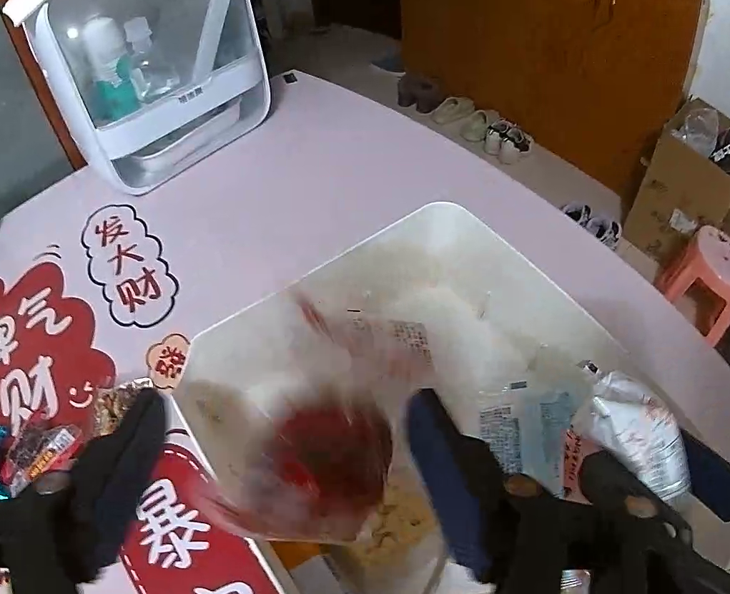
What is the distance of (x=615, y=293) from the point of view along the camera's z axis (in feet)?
1.249

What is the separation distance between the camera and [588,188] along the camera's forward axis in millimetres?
1587

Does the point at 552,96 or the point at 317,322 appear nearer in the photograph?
the point at 317,322

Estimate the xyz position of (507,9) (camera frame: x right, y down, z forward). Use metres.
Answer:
(0.634, -1.124, 1.435)

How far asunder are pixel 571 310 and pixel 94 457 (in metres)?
0.278

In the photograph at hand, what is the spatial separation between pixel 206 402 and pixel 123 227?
0.913ft

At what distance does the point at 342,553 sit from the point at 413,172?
400 millimetres

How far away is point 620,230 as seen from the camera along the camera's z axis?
54.75 inches

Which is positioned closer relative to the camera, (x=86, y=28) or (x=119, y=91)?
(x=86, y=28)

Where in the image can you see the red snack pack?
(329, 456)

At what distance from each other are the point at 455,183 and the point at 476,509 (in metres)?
0.436

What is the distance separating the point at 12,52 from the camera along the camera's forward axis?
0.387m

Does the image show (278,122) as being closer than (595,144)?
Yes

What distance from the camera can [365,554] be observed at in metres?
0.231

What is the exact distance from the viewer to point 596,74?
1336 millimetres

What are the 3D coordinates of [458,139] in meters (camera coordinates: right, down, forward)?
(0.422, -0.665, 1.785)

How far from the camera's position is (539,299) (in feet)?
0.972

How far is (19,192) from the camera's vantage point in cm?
52.4

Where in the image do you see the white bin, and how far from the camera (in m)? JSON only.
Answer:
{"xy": [435, 222], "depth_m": 0.335}
